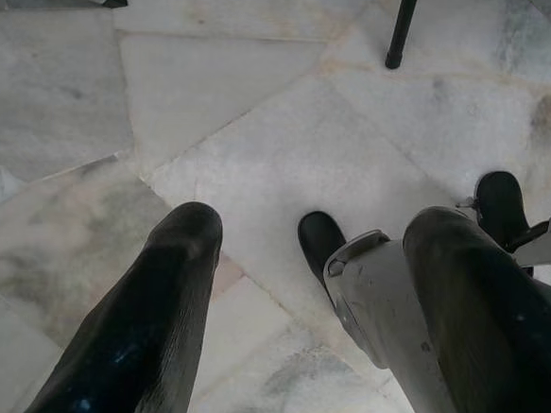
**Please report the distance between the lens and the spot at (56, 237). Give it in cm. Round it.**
58 cm

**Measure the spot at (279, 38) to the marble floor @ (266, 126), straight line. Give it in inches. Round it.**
5 in

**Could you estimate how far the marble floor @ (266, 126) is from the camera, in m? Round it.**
0.57 m

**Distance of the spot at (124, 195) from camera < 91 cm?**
Yes

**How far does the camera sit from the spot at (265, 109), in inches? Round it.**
23 in

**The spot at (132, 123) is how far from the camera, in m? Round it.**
0.57 m

